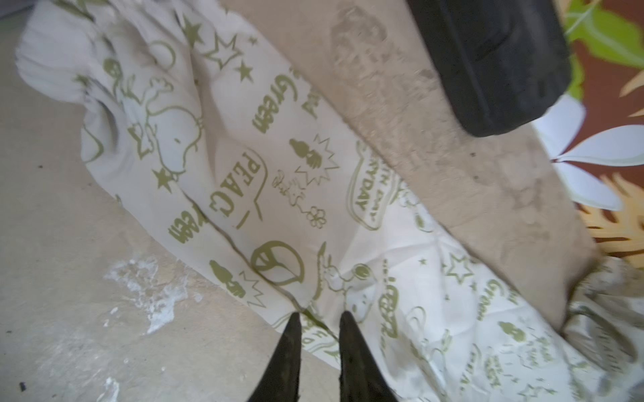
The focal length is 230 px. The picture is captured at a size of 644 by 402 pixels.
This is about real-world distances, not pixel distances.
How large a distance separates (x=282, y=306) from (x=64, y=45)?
0.503 ft

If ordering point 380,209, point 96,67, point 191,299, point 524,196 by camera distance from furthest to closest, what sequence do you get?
point 524,196
point 380,209
point 191,299
point 96,67

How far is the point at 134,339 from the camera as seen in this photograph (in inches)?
4.87

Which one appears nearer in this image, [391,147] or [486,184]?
[391,147]

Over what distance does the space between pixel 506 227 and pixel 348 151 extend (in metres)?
0.248

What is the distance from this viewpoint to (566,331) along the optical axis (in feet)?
0.983

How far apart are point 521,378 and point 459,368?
3.94 inches

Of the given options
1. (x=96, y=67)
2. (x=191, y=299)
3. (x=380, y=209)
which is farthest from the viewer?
(x=380, y=209)

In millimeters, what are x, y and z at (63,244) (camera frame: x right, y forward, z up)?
(-133, 116, -22)

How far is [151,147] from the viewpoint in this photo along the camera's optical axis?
10.3cm

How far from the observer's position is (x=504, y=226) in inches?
10.83

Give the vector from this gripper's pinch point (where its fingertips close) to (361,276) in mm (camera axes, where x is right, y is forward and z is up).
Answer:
(27, 57, 1)

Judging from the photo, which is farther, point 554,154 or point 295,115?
point 554,154

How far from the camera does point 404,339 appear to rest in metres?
0.174

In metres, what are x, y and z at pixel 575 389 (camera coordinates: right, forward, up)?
(0.268, 0.236, -0.187)

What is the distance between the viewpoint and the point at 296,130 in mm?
149

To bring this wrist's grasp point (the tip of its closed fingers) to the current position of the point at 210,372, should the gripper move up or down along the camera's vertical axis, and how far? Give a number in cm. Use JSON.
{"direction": "down", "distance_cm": 4.8}

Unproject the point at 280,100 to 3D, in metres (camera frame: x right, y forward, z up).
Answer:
(-0.025, 0.144, 0.059)

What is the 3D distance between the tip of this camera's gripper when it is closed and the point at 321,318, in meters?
0.040

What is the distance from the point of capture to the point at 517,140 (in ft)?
1.018

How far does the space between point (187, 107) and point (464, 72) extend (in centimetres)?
24.8

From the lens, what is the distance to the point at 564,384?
0.763 ft

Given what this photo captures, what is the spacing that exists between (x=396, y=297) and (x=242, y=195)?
141 millimetres

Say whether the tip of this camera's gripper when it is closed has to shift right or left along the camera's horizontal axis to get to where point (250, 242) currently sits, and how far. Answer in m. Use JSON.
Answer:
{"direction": "left", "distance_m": 0.038}

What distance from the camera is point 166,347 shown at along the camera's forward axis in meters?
0.129

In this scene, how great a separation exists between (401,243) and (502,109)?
6.30 inches

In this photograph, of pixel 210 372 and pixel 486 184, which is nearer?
pixel 210 372
